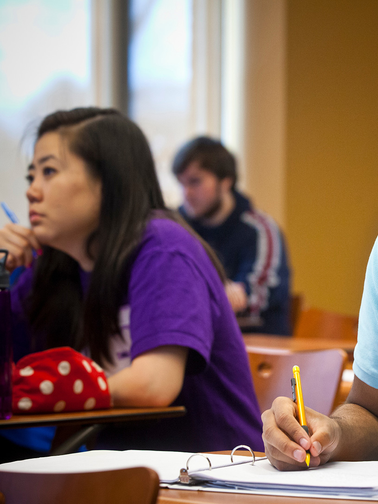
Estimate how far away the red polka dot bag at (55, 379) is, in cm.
249.3
